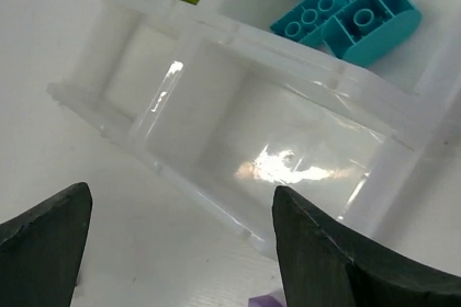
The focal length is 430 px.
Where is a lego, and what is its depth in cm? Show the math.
Pixel: (380, 19)
Endpoints: (353, 0), (389, 50)
Size in the image = √((389 − 353)² + (50 − 0)²) = 62 px
Physical size ≈ 4.6 cm
Distance from the camera = focal length × physical size ÷ size in the image = 430 × 4.6 ÷ 62 = 31.9 cm
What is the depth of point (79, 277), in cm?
46.4
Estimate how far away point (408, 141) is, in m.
0.272
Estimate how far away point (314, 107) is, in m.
0.354
